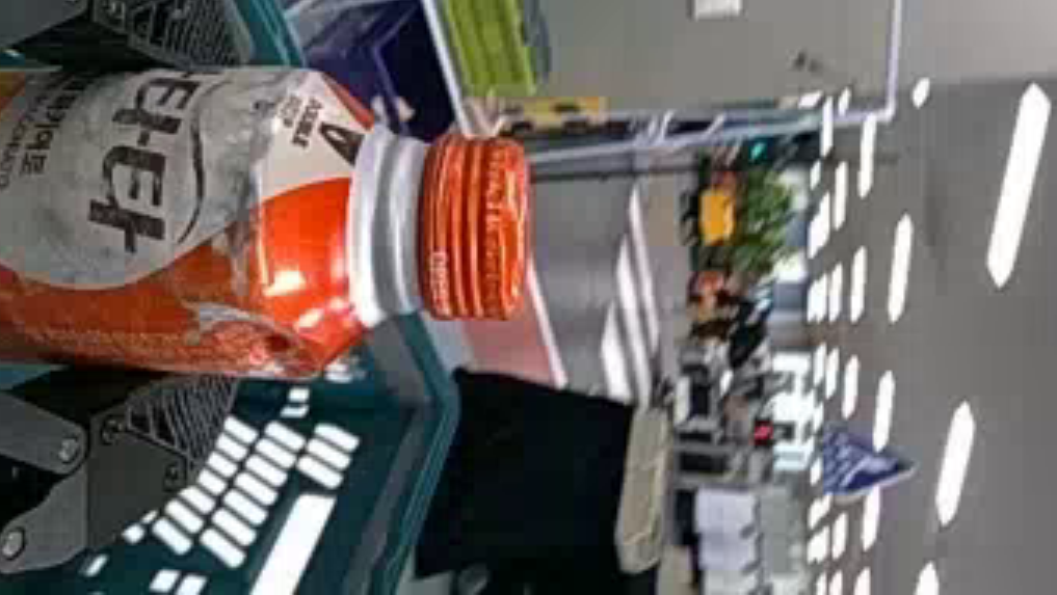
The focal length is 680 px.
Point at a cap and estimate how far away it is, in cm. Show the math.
Location: (475, 225)
Endpoints: (471, 314), (480, 140)
Apparent span = √((480 - 471)² + (314 - 140)²) = 174 px
True span ≈ 3.5 cm
Distance from the camera = focal length · true span / apparent span = 680 · 3.5 / 174 = 13.7 cm
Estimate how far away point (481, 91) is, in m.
1.916
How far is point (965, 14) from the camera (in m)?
1.724
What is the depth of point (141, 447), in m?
0.138
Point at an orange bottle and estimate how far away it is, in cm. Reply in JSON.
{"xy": [185, 219], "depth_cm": 12.7}
